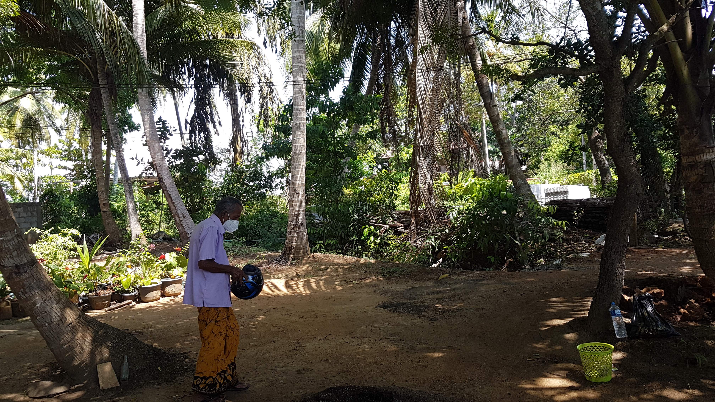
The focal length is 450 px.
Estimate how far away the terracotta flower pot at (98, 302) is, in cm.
669.1
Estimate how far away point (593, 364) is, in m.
3.56
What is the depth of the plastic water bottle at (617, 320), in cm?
412.9
